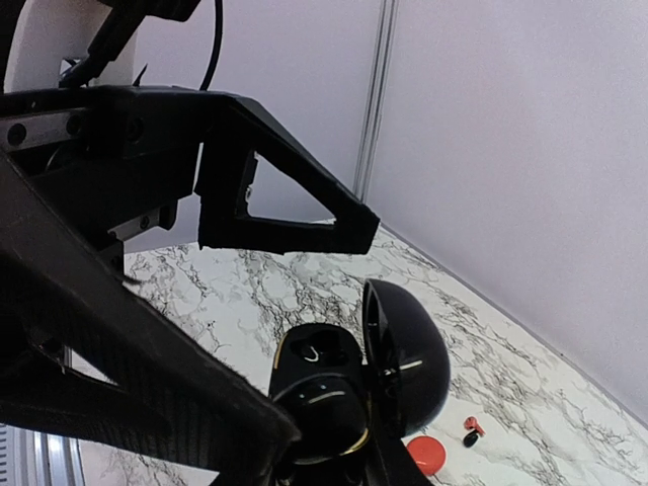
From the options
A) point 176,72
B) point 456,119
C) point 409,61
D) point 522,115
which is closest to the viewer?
point 522,115

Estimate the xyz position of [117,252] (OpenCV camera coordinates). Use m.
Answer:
(-0.066, 0.004, 0.104)

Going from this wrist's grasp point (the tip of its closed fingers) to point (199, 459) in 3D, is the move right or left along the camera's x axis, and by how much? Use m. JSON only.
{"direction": "left", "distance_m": 0.020}

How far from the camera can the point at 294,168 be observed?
0.125 m

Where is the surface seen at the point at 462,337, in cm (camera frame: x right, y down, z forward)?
(24.4, 16.0, 52.9)

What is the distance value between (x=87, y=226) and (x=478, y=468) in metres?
0.443

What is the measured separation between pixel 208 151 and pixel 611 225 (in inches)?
23.38

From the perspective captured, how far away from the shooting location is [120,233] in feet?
0.382

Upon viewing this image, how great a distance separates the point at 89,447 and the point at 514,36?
895 millimetres

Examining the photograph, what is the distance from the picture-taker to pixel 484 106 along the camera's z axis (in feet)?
1.953

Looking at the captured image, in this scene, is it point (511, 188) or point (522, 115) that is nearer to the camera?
point (522, 115)

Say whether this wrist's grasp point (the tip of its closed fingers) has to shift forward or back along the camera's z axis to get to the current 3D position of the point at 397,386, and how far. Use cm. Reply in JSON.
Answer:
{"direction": "back", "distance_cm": 2.7}

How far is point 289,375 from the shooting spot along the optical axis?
81 millimetres

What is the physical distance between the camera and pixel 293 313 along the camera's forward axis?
54.6 centimetres

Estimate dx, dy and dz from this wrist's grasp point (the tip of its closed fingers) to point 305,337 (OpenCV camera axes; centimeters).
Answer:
(-0.4, -2.5, 0.2)

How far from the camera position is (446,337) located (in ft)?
1.728

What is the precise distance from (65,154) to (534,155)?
0.656m

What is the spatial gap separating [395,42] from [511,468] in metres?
0.890

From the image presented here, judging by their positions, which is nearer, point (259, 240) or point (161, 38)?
point (259, 240)

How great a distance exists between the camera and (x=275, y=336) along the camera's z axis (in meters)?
0.495

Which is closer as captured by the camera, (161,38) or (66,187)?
(66,187)

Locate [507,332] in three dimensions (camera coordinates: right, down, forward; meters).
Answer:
(0.346, 0.164, 0.547)

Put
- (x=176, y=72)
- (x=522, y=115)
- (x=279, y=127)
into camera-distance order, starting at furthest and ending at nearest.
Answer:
(x=176, y=72)
(x=522, y=115)
(x=279, y=127)

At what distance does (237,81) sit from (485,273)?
0.646 meters

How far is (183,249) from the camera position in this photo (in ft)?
2.192

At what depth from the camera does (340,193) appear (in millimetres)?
124

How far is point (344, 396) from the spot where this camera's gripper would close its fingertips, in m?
0.030
